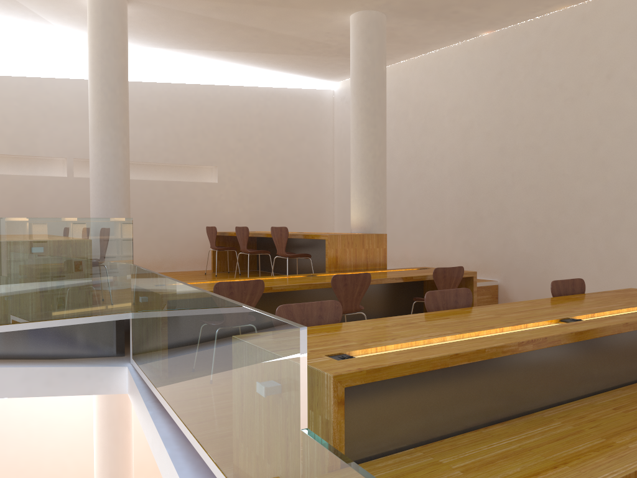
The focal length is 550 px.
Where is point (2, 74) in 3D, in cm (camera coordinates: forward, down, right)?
(726, -216, -417)

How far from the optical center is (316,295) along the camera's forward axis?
541 centimetres

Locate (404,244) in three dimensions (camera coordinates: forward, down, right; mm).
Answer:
(8383, 90, 1300)

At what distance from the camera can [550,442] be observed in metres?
2.01

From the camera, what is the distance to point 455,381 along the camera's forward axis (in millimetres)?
2086

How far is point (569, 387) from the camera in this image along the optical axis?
2.47m

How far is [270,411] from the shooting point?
6.32 feet

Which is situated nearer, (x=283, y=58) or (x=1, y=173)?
(x=1, y=173)

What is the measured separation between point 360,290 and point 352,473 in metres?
3.03

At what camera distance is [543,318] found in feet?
9.17

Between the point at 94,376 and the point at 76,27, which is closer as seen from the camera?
the point at 94,376

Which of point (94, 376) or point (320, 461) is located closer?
point (320, 461)

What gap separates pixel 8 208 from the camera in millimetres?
7224

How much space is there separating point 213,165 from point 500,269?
15.1 ft

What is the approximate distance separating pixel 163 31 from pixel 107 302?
14.0 ft

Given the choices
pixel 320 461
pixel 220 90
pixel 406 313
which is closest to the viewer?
pixel 320 461

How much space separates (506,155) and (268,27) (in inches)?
133

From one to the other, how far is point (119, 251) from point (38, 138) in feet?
12.9

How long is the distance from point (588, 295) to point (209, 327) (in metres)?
2.58

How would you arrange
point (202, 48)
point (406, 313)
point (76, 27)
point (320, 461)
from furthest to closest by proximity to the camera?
1. point (202, 48)
2. point (76, 27)
3. point (406, 313)
4. point (320, 461)

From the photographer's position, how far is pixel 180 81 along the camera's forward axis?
8.54m

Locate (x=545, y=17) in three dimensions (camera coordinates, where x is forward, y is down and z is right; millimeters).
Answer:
(6270, -2514, 2577)

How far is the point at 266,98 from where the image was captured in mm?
9199
